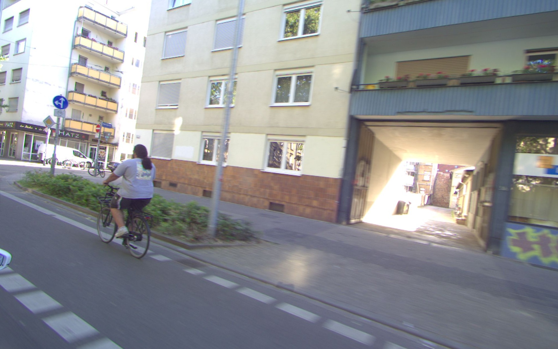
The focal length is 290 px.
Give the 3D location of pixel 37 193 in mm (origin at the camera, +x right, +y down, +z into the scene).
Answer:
(-8296, 360, 9794)

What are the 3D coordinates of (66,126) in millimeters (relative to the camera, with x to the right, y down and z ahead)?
(-21899, -5505, 29369)

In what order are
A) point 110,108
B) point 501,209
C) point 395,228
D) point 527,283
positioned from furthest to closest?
point 110,108
point 395,228
point 501,209
point 527,283

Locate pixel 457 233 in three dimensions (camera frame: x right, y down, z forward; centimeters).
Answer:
(811, 226, 1313)

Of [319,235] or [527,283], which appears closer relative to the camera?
[527,283]

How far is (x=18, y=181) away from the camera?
12.7 meters

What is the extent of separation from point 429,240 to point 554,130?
4.44m

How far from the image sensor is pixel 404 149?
1536 cm

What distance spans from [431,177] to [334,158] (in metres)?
58.9

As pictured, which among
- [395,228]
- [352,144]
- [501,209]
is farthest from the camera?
[395,228]

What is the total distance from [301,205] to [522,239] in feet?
22.6

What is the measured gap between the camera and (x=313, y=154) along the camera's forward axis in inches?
449

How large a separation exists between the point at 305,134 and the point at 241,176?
3580mm

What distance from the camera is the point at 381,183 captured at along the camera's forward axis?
15167 millimetres

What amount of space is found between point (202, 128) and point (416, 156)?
12.7 metres

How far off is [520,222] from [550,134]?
250 cm

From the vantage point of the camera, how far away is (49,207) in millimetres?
8298

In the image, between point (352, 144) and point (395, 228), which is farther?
point (395, 228)

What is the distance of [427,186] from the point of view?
61.7 metres

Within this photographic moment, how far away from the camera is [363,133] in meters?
11.0

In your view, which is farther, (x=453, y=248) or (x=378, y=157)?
(x=378, y=157)

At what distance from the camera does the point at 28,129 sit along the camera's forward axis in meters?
26.9

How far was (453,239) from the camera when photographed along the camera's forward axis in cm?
1088
